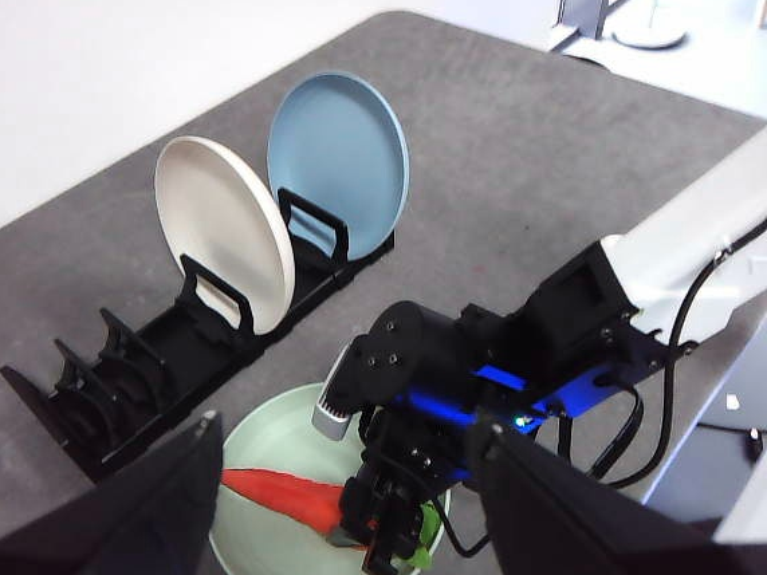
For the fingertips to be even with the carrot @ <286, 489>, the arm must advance 31.2 centimeters.
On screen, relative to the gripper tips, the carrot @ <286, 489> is lower.
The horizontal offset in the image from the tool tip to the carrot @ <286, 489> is 5.2 centimeters left.
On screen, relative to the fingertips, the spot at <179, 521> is lower.
